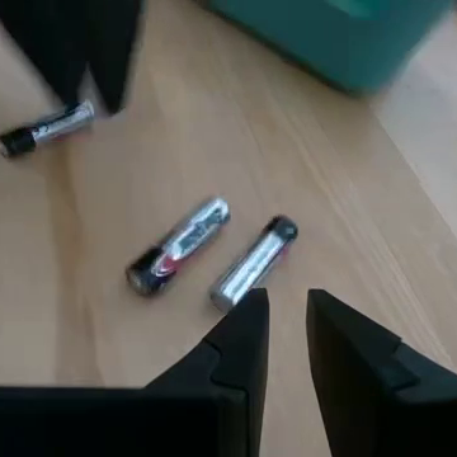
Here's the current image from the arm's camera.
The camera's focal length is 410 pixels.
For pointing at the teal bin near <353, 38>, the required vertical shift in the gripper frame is up.
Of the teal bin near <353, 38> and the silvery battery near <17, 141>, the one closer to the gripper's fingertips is the silvery battery.
